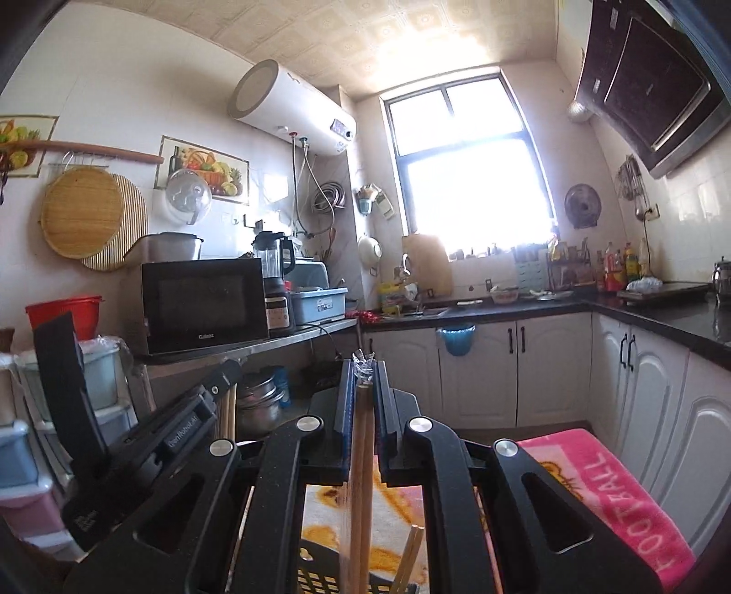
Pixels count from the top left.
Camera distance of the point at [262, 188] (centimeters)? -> 151.6 centimeters
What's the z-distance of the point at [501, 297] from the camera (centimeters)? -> 155.1 centimeters
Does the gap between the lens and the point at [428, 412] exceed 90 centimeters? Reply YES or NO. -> YES
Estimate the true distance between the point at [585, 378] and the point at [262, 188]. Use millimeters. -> 2080 millimeters
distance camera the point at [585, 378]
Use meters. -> 1.036 meters
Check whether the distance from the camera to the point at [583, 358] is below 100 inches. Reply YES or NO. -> YES
